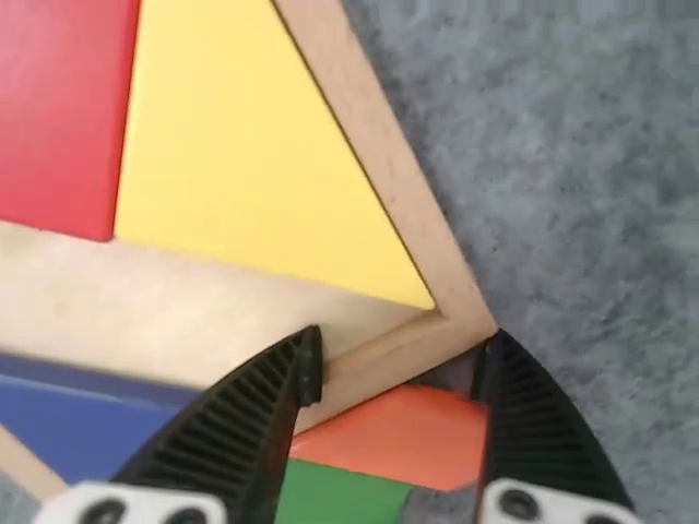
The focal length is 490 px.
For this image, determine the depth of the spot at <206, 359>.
Around 11.9 centimeters.

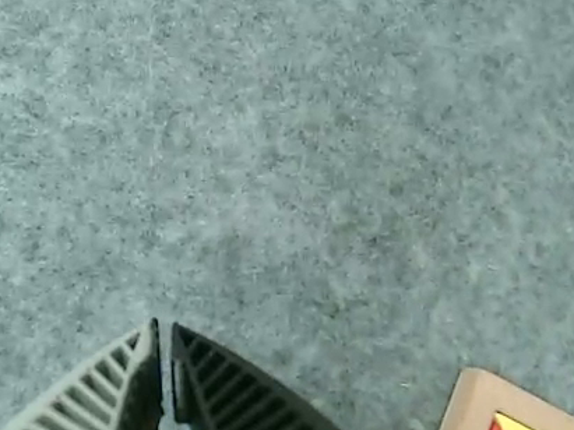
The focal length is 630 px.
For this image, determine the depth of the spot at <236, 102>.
Around 19.9 centimeters.

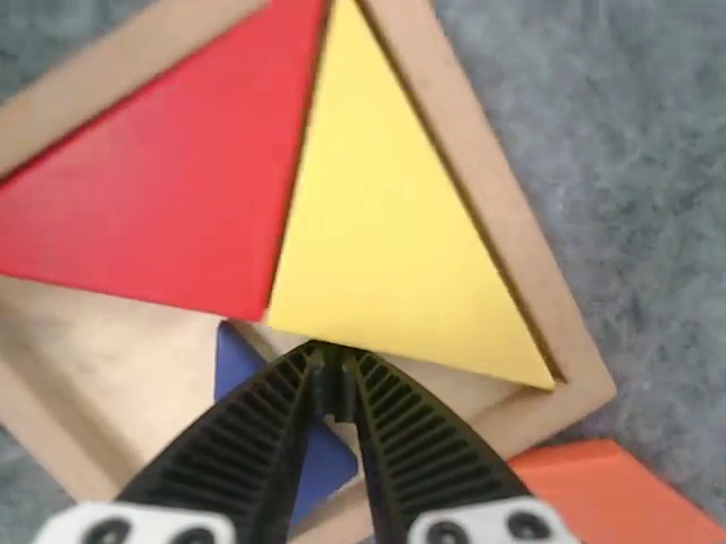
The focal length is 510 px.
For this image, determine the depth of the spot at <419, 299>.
Around 11.4 centimeters.

